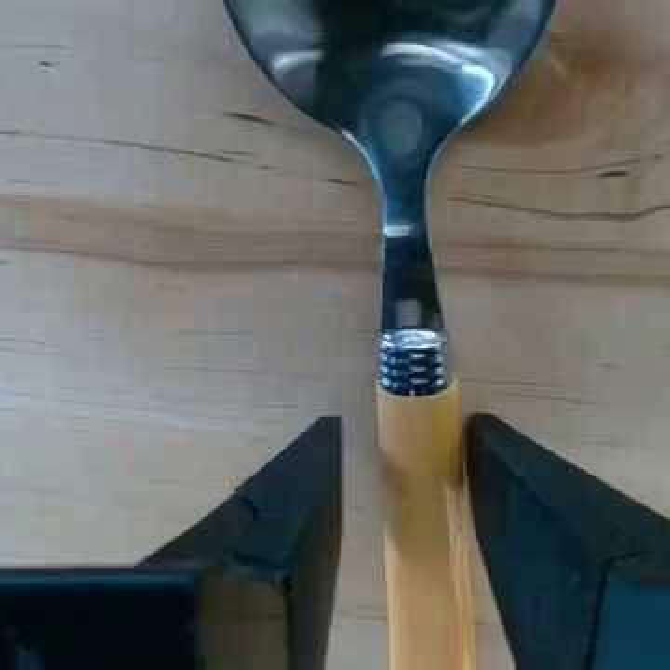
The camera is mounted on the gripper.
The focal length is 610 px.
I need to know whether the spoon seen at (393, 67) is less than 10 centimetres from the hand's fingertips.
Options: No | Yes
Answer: Yes
